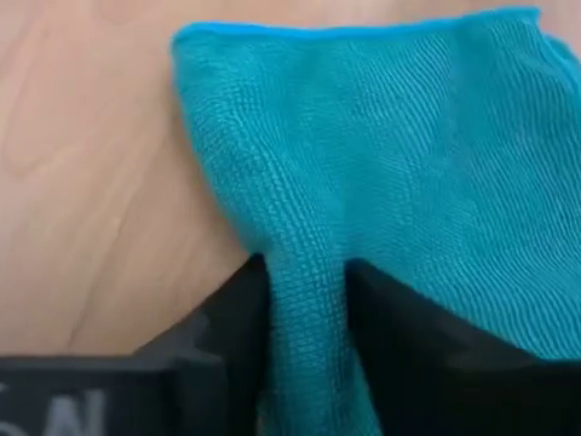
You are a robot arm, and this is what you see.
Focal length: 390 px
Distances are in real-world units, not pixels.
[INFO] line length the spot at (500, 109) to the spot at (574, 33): 91 millimetres
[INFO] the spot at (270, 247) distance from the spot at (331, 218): 19 millimetres
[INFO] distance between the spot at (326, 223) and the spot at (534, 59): 90 millimetres
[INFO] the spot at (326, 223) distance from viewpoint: 102 millimetres
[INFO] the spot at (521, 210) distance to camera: 121 millimetres
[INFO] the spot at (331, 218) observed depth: 104 millimetres
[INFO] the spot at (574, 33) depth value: 180 millimetres
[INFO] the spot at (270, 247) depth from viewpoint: 97 millimetres
